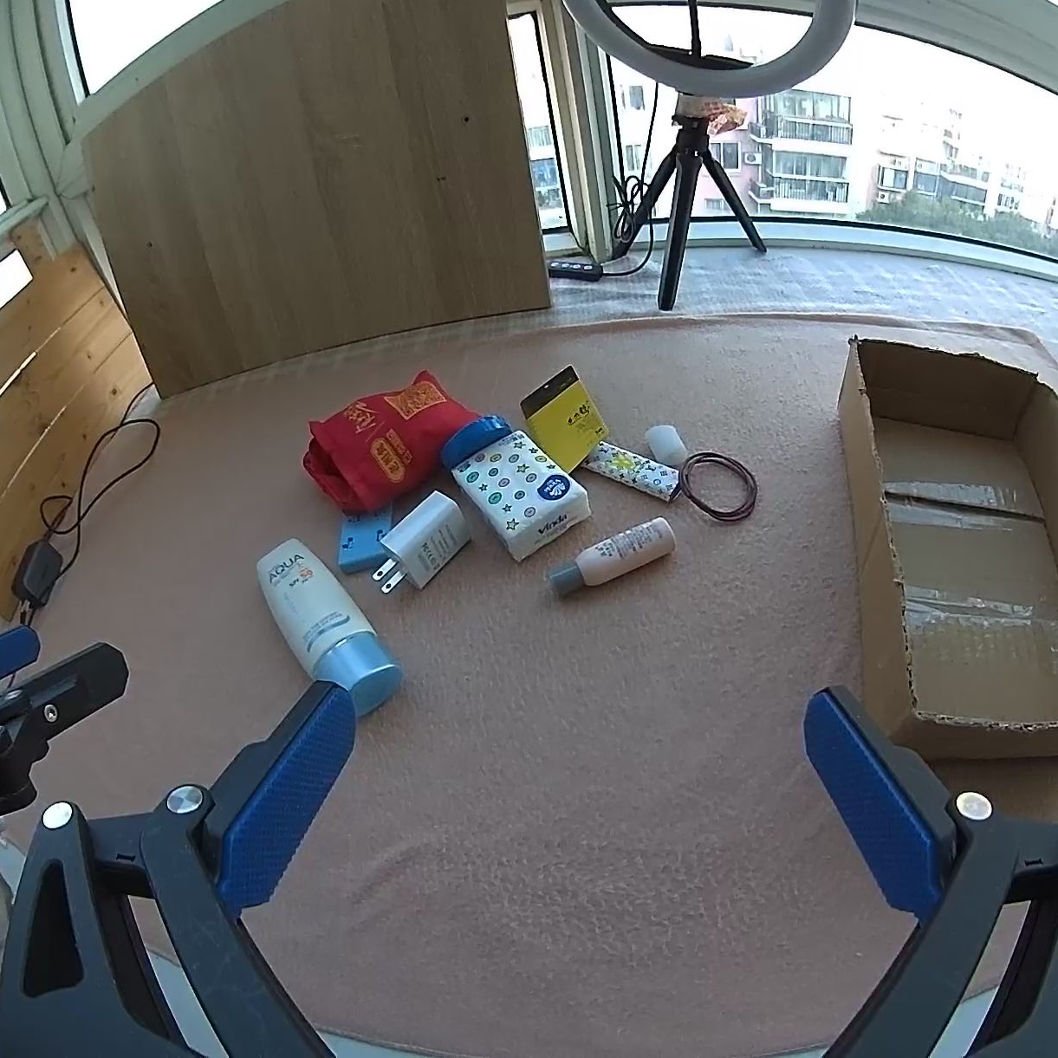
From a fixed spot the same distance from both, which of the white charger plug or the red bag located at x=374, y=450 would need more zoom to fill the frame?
the white charger plug
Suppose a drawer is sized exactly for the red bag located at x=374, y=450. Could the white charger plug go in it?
yes
